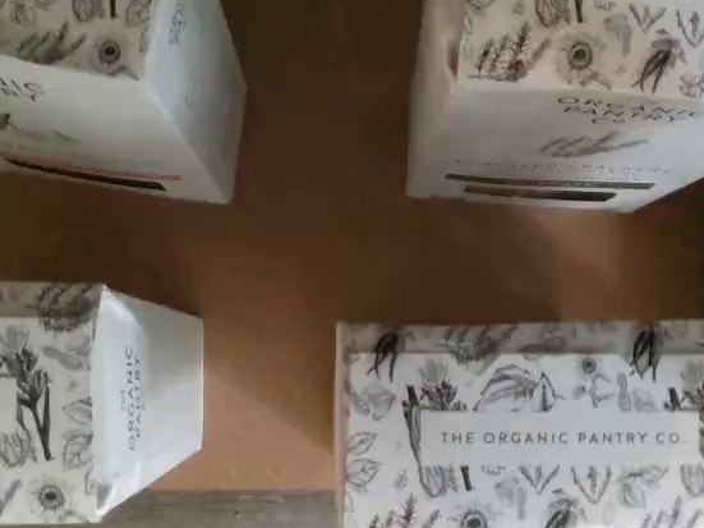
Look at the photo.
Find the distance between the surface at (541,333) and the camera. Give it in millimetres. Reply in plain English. In this image, the depth of the surface at (541,333) is roughly 214 millimetres.
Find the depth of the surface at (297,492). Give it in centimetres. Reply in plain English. The camera is separated from the surface at (297,492) by 45.4 centimetres.
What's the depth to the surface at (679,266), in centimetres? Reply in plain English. The camera is separated from the surface at (679,266) by 40.5 centimetres.
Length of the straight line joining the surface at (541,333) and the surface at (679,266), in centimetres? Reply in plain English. Measured point to point, the surface at (541,333) and the surface at (679,266) are 22.6 centimetres apart.
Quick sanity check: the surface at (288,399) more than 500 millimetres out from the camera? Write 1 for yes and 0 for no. 0
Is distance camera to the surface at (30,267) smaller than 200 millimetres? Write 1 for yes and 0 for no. 0
